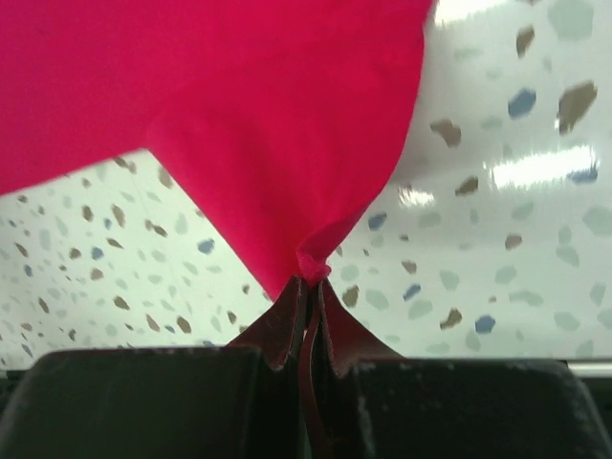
Looking through the camera, the surface at (507, 98) is about 21 cm away.
Measured in 3D, the distance from the surface at (129, 150) to the surface at (507, 98) is 28 cm.
The distance from the camera to the surface at (19, 318) is 47 cm.
The surface at (495, 289) and the surface at (577, 35) are 15 cm apart.
